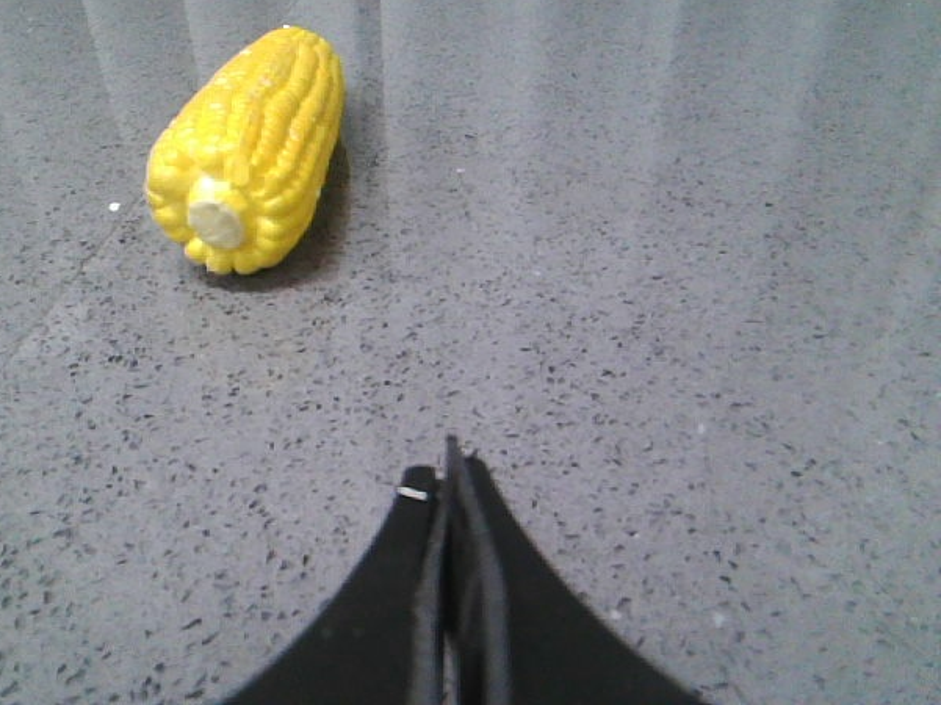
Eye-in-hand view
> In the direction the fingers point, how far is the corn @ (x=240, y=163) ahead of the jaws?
12.4 cm or so.
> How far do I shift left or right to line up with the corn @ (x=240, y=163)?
That's 6.0 cm to the left.
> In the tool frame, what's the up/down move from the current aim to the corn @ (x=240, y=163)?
Jog 3.3 cm up.
